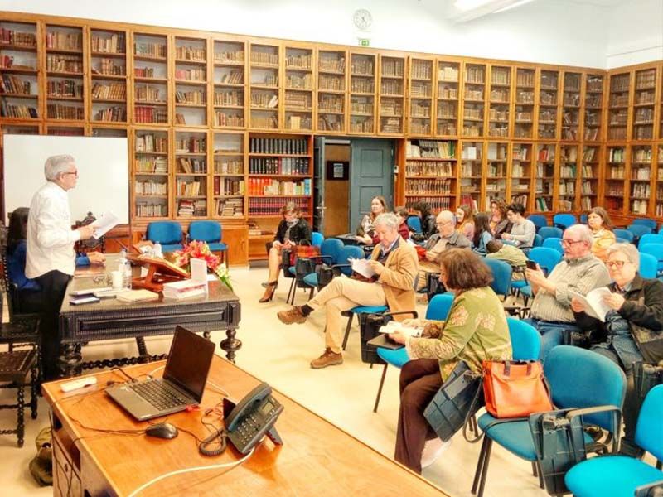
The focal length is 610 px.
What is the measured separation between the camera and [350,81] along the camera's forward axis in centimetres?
1073

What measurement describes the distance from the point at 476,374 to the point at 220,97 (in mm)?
7966

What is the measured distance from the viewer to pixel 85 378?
273 cm

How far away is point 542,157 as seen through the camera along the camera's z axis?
12.5 meters

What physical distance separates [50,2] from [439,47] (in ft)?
21.9

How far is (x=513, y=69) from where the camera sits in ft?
39.2

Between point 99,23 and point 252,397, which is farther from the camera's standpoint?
point 99,23

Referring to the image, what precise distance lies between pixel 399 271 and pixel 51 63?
677 centimetres

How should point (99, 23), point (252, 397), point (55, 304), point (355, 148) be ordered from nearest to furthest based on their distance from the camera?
point (252, 397)
point (55, 304)
point (99, 23)
point (355, 148)

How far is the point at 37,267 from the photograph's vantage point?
4.46 metres

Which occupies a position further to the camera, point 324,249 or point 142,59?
point 142,59

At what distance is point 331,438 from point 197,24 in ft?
29.5

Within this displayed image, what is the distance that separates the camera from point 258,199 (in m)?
10.6

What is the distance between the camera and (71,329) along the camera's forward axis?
11.7 feet

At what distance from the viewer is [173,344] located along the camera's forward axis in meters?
2.64

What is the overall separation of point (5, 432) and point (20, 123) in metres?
6.46

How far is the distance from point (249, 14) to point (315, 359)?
681cm

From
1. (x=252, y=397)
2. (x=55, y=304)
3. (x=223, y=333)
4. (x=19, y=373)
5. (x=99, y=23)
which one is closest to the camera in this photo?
(x=252, y=397)

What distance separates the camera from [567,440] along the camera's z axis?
2.72m

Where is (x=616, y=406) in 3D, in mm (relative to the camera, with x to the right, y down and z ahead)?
(1317, 730, 2832)

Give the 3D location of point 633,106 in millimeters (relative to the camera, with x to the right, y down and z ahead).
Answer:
(6016, -2831, 12195)

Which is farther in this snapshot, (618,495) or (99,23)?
(99,23)

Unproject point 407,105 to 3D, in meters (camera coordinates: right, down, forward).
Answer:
(1.39, -2.63, 11.26)
